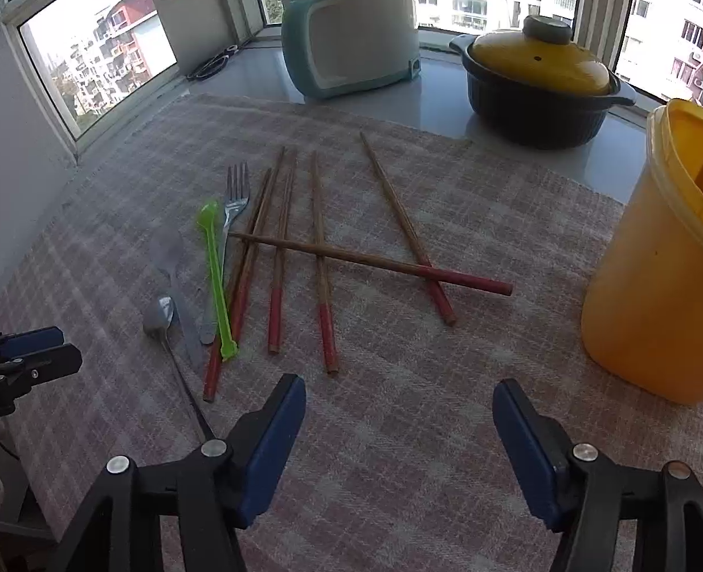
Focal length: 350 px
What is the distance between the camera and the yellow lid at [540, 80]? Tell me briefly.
Estimated at 22.7 cm.
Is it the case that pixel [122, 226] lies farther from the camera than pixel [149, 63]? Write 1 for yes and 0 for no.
0
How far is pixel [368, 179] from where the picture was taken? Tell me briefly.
Roughly 29.5 cm from the viewpoint.
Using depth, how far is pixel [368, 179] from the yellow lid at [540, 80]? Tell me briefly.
roughly 17.6 cm
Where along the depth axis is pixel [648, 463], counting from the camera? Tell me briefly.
It's roughly 13.4 cm from the lens.
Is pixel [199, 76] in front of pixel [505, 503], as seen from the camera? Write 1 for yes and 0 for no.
0
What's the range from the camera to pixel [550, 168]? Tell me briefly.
Its depth is about 27.4 cm.
